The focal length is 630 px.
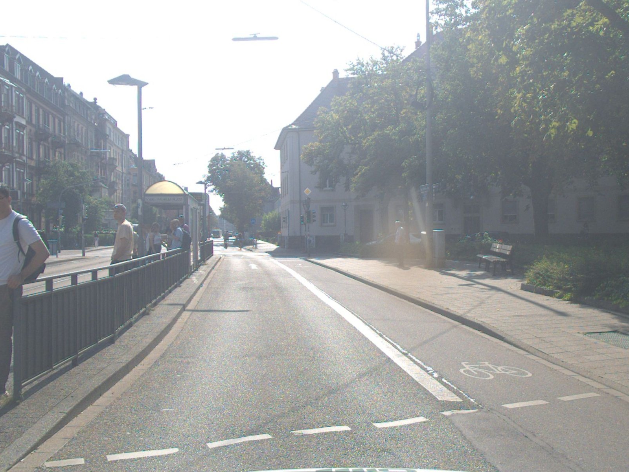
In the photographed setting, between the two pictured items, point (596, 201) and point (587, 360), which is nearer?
point (587, 360)

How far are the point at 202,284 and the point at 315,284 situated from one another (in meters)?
3.30

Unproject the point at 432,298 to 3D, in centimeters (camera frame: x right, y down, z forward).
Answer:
(255, 130, 1372)

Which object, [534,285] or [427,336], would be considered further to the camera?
[534,285]

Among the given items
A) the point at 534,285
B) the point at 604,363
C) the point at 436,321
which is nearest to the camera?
the point at 604,363

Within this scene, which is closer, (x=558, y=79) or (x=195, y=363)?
(x=195, y=363)

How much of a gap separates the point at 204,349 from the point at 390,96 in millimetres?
31271

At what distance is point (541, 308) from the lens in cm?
1150

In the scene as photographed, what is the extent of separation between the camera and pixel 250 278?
2095cm

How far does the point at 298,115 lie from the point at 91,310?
171ft

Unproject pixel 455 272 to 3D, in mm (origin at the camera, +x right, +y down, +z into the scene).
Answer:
(4565, 1125, 20495)

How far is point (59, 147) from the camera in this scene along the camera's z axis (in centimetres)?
7718

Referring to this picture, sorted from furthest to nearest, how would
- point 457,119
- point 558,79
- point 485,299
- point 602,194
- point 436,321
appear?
point 602,194 > point 457,119 > point 485,299 > point 436,321 > point 558,79

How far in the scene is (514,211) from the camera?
1920 inches

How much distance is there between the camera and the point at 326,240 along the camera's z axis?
5712cm

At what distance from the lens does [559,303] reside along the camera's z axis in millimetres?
12019

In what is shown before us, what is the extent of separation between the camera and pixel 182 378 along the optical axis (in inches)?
272

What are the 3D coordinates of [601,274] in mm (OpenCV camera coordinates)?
(5490, 698, 11995)

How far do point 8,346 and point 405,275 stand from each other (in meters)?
15.9

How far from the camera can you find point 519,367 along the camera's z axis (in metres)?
7.54

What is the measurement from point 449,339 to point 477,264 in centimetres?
1464

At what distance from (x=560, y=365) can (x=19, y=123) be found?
65.2m

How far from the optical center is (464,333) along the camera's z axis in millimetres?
9951
